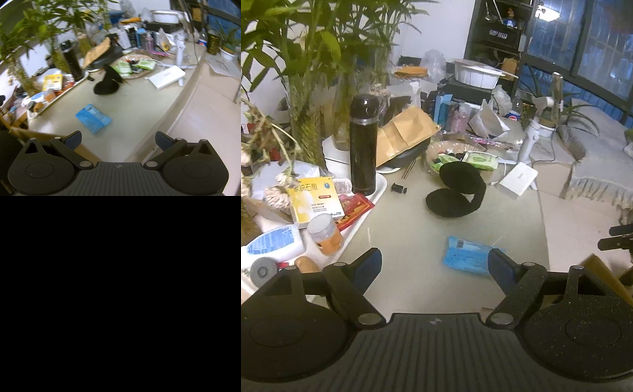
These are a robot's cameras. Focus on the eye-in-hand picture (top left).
Estimate the distance from the camera to the black earmuffs at column 108, row 84. I need it in cm. Use a full sentence.
Answer:
The range from the camera to the black earmuffs at column 108, row 84 is 40 cm.
Estimate the distance from the camera to the spot at column 27, row 136. I need it in cm. Use a full sentence.
Answer:
The range from the camera to the spot at column 27, row 136 is 21 cm.
Estimate the distance from the camera to the spot at column 106, row 39. I need it in cm. Use a full sentence.
Answer:
The range from the camera to the spot at column 106, row 39 is 57 cm.
Estimate the distance from the camera to the spot at column 190, row 68. I need it in cm. Use a full sentence.
Answer:
The range from the camera to the spot at column 190, row 68 is 50 cm.
